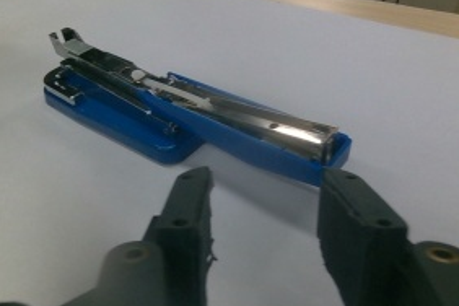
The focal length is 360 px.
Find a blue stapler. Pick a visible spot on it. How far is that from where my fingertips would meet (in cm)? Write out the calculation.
Where the fingertips would meet: at (261, 194), depth ~ 11.2 cm
Blue stapler: at (161, 113), depth ~ 19.1 cm
Forward = object depth - fingertip depth = 19.1 - 11.2 = 7.9 cm
Right of the fingertips ~ -4.8 cm
Down from the fingertips ~ -3.9 cm
Distance = sqrt(forward**2 + right**2 + down**2) = sqrt(7.9**2 + (-4.8)**2 + (-3.9)**2) = 10.0 cm
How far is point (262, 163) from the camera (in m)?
0.16
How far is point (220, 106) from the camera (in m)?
0.17
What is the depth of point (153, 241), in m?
0.08
